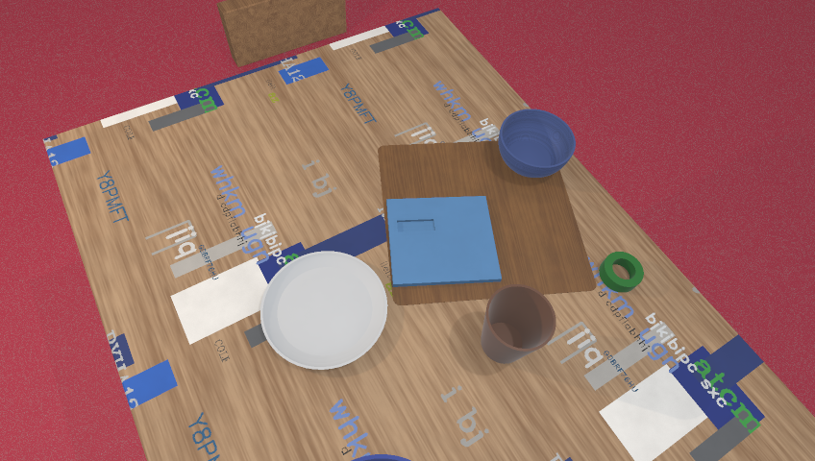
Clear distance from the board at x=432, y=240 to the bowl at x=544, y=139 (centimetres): 5.9
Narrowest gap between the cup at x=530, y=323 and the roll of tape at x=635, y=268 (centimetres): 14.3
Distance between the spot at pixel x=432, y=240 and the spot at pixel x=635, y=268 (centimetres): 28.1
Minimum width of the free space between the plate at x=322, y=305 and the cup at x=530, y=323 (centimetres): 12.1
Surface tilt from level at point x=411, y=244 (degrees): 0
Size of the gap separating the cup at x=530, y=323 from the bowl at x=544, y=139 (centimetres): 21.3
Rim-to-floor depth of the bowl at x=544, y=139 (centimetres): 4.9
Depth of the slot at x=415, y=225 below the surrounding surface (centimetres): 0.5
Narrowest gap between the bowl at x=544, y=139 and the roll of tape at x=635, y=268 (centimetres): 14.2
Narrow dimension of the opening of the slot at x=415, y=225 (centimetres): 1.9
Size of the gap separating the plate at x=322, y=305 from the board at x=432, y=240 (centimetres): 1.4
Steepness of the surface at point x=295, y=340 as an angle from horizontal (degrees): 1
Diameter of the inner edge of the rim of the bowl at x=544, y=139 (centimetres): 10.8
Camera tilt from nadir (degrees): 30
